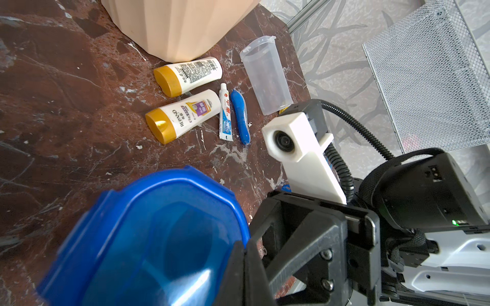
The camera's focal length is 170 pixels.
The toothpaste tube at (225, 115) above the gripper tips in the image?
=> yes
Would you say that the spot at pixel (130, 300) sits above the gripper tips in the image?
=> no
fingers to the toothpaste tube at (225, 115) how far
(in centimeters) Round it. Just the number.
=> 25
